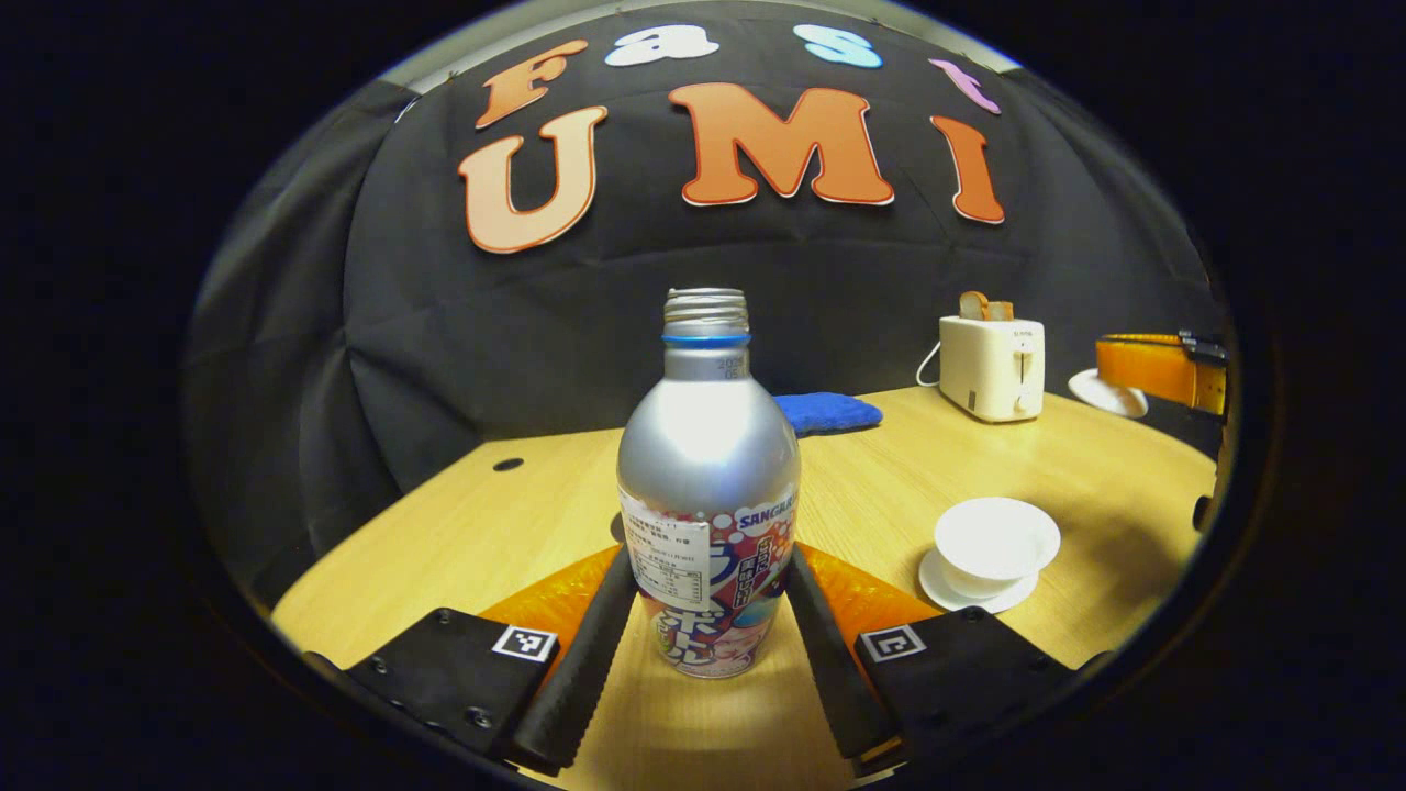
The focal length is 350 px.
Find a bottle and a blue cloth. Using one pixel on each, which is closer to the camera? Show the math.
Bottle: pixel (710, 452), depth ≈ 9.3 cm
Blue cloth: pixel (822, 413), depth ≈ 49.1 cm
Depths: 9.3 < 49.1
Closer: bottle
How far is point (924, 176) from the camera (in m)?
0.437
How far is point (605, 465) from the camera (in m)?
0.458
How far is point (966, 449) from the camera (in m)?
0.329
